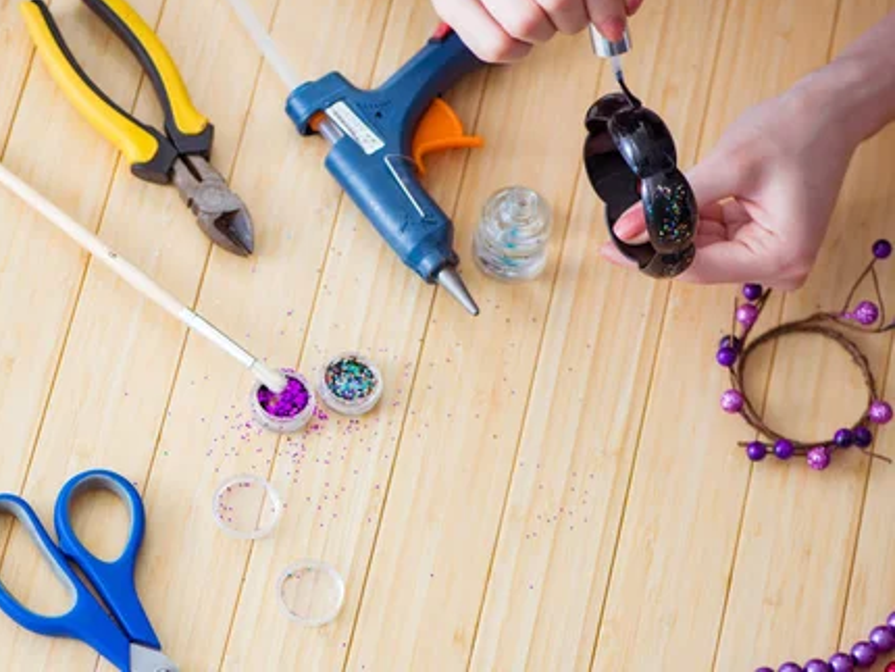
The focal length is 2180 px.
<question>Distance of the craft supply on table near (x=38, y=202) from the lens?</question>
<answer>About 105.0 cm.</answer>
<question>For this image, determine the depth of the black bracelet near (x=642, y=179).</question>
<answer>About 94.1 cm.</answer>
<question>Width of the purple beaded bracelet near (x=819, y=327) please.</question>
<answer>About 8.7 cm.</answer>
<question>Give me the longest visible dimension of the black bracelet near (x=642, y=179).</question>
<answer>About 8.4 cm.</answer>
